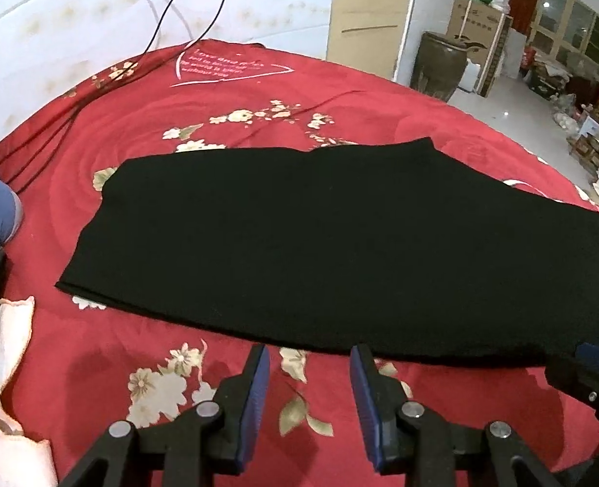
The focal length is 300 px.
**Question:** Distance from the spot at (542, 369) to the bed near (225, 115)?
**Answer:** 42.1 cm or so.

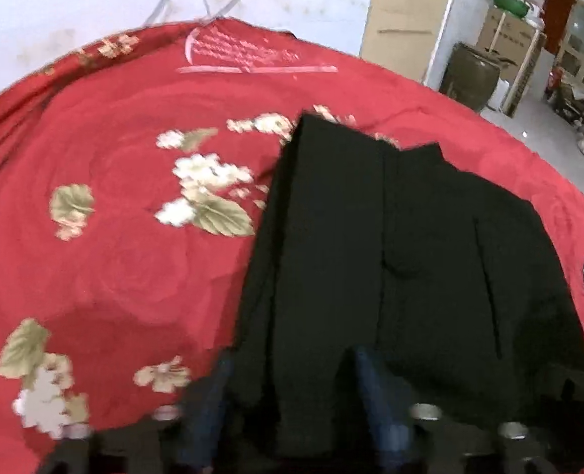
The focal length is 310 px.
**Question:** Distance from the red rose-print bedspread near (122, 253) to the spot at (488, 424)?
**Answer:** 20.6 cm or so.

